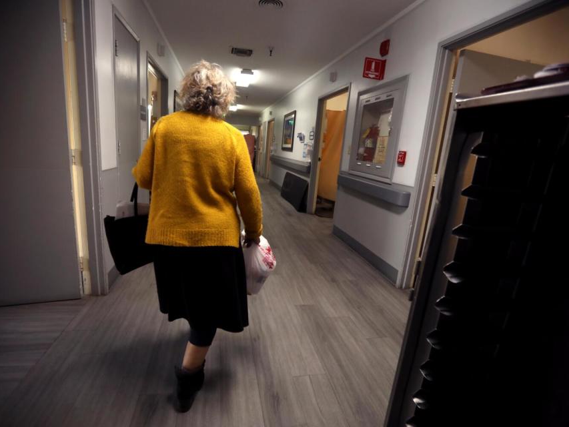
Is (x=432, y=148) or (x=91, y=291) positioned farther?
(x=432, y=148)

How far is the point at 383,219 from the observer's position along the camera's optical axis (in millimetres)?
3229

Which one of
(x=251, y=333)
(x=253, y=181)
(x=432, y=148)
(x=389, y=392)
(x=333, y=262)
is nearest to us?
(x=253, y=181)

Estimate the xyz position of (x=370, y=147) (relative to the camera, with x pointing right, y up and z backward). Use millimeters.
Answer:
(1068, 816, -3617)

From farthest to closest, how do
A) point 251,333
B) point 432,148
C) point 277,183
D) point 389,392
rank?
point 277,183 > point 432,148 > point 251,333 > point 389,392

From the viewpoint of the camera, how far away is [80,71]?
1858 mm

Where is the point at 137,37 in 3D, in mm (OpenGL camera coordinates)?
(-1487, 1789, -2878)

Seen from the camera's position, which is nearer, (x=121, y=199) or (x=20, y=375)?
(x=20, y=375)

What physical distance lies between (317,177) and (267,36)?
258cm

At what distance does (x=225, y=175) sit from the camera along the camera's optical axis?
3.73 ft

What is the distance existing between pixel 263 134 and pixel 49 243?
1078 centimetres

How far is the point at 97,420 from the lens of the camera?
1.26 meters

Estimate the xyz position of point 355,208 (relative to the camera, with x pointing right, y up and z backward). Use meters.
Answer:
(0.94, 0.07, -3.83)

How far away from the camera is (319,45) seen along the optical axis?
4.08m

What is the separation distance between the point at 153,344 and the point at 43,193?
4.10 feet

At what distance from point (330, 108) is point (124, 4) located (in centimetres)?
491

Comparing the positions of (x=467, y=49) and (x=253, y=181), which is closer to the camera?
(x=253, y=181)

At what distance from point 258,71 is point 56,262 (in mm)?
5052

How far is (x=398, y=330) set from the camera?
2176 millimetres

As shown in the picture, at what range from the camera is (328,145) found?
6177 mm

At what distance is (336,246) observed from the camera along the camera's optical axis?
13.0 ft

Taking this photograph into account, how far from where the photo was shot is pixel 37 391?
1.37 metres

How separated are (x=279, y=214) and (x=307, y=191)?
811 mm
